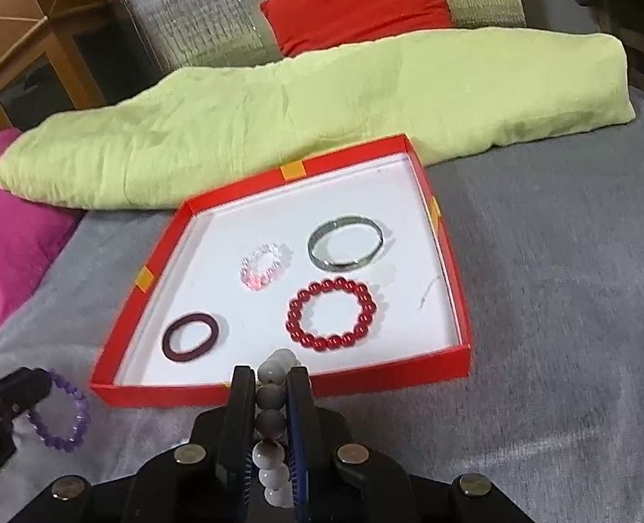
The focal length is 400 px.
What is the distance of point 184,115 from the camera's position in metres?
0.505

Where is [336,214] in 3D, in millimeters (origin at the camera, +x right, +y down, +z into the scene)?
(14, -43, 363)

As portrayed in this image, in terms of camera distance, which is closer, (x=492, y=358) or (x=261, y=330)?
(x=492, y=358)

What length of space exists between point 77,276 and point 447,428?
478 mm

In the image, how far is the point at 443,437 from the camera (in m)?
0.184

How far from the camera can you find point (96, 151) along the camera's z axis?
452mm

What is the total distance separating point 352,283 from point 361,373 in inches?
3.36

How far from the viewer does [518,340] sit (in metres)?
0.213

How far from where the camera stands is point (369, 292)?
0.888 ft

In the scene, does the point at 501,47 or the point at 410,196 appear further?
the point at 501,47

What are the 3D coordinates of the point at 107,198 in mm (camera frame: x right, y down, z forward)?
(-282, -86, 465)

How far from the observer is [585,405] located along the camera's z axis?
166mm

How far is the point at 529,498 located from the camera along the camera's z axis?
14.2cm

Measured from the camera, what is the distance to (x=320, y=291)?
0.945 ft

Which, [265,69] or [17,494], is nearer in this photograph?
[17,494]

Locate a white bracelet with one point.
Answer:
[271, 438]

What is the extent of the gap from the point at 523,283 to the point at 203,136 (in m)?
0.376

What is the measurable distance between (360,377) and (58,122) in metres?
0.623
